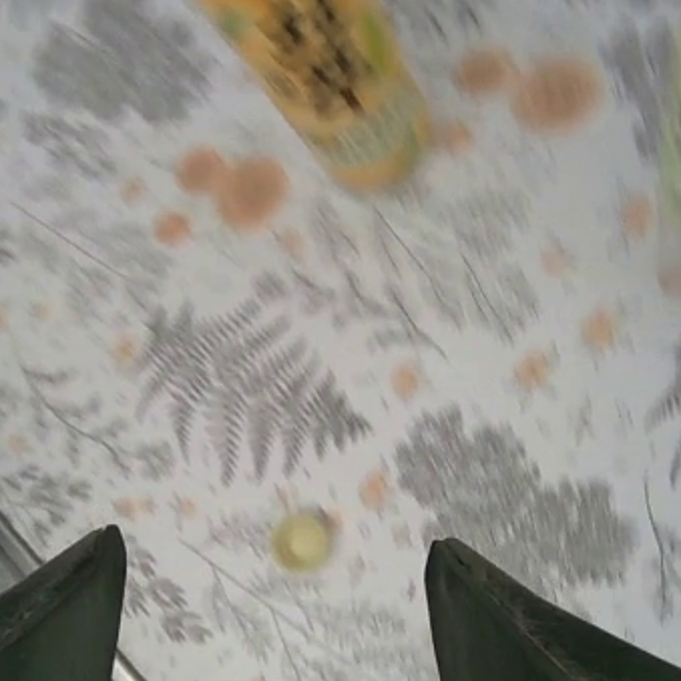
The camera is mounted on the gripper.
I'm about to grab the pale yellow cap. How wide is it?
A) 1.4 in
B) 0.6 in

A) 1.4 in

